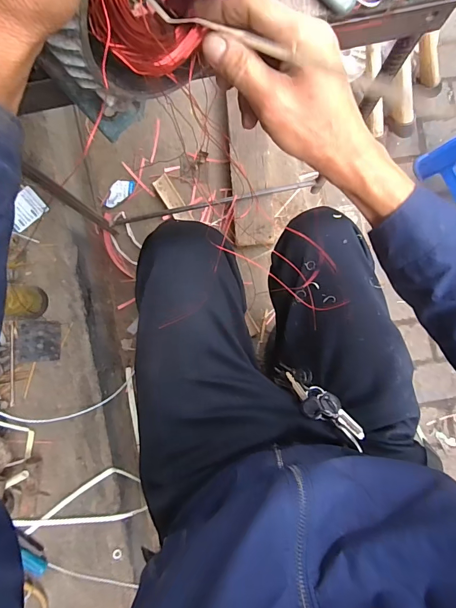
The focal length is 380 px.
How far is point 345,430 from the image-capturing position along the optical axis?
514 millimetres

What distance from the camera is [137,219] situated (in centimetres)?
92.8

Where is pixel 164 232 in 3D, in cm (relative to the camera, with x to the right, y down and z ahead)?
(-8.8, -10.4, 53.4)

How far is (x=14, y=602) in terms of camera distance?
219 millimetres

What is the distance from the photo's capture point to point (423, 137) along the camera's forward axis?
1.202 metres

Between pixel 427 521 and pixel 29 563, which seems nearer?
pixel 427 521

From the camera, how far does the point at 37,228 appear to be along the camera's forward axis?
30.54 inches

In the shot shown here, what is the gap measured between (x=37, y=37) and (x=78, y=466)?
0.769m

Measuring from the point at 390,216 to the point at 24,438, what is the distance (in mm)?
804

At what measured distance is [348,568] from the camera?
0.848 ft

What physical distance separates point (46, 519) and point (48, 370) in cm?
28.2

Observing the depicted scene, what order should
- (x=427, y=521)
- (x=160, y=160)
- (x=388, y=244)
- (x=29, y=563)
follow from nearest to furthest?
(x=427, y=521) < (x=388, y=244) < (x=29, y=563) < (x=160, y=160)

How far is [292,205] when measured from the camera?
94.7 centimetres

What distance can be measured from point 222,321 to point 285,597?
31.6 centimetres

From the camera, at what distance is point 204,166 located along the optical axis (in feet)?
3.081

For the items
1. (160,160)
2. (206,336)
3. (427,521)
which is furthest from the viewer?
(160,160)

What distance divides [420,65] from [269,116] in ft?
3.630

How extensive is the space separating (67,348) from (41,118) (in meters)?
0.461

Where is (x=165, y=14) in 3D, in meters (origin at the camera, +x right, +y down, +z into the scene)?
(-0.048, -0.222, 0.276)

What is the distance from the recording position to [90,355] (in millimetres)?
777

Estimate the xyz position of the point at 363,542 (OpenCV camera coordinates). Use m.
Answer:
(0.092, 0.158, 0.259)

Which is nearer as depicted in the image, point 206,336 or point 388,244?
point 388,244

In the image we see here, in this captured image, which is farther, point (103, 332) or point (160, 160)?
point (160, 160)
